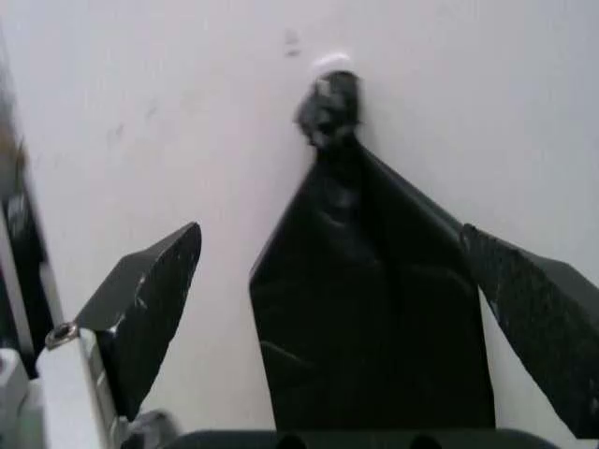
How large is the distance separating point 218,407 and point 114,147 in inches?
16.77

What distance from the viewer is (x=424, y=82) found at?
350mm

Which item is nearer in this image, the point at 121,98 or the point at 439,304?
the point at 439,304

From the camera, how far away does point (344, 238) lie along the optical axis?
39.7 cm

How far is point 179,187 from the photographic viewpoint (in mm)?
533

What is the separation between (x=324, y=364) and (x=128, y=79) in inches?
19.71

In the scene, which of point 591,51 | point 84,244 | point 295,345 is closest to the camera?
point 591,51

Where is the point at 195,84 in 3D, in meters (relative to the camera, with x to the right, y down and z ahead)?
(-0.163, -0.172, 0.488)

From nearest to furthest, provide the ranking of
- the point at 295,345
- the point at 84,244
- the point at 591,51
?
the point at 591,51, the point at 295,345, the point at 84,244

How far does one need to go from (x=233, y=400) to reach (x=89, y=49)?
22.33 inches

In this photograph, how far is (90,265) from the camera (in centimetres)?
67.6

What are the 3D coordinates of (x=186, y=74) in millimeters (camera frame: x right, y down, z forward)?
(-177, -186, 491)

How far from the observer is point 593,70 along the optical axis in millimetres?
288

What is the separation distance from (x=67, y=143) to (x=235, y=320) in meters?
0.478

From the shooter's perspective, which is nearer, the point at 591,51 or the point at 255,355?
the point at 591,51

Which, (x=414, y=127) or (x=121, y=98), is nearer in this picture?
(x=414, y=127)

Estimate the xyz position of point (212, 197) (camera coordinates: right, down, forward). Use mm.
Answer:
(-138, -36, 506)

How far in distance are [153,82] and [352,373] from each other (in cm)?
48.2

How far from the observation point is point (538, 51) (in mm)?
303

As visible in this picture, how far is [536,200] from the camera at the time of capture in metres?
0.320

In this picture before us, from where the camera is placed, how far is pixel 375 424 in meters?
0.415

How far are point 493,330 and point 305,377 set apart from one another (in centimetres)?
24.4

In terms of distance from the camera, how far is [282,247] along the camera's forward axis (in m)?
0.419
